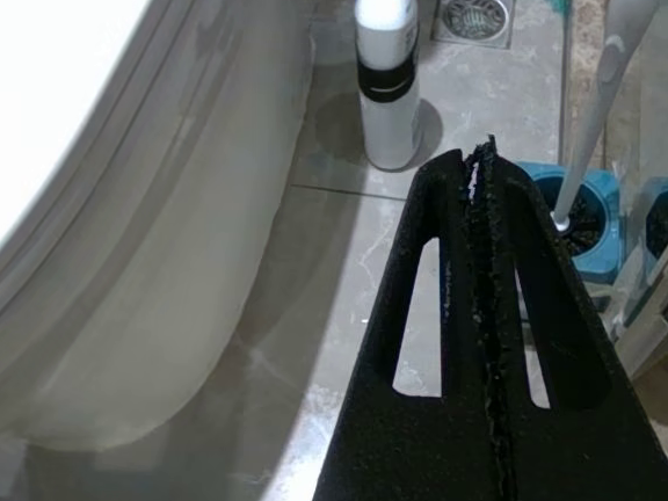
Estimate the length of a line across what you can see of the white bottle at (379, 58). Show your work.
Physical size: about 5.5 cm
Opposite edges: (356, 59), (417, 57)
Size in the image = sqrt((417 - 356)^2 + (59 - 57)^2) = 61 px
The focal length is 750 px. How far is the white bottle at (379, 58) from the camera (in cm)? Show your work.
Distance from the camera = focal length * physical size / size in the image = 750 * 5.5 / 61 = 67.6 cm
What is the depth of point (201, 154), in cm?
60.4
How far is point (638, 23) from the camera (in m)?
0.404
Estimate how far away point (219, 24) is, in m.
0.456
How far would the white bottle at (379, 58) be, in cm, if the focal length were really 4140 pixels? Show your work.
Distance from the camera = focal length * physical size / size in the image = 4140 * 5.5 / 61 = 373.3 cm
